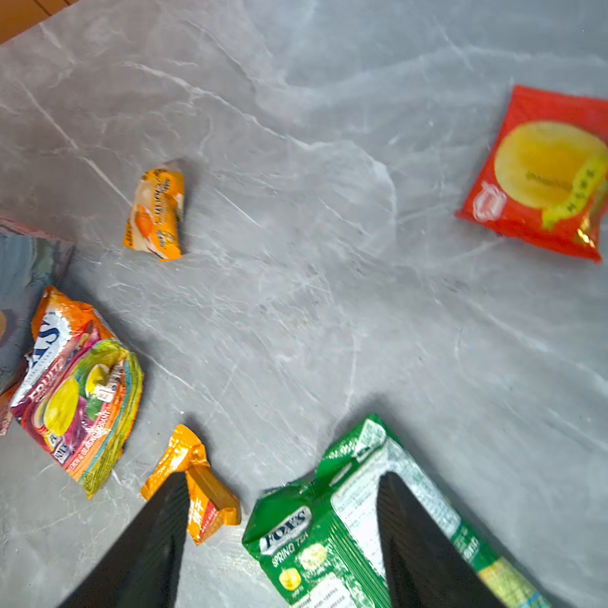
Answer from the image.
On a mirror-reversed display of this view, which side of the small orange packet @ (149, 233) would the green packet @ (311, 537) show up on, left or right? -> Left.
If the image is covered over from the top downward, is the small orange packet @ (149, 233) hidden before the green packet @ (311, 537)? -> Yes.
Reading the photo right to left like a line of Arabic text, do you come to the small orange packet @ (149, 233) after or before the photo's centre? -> After.
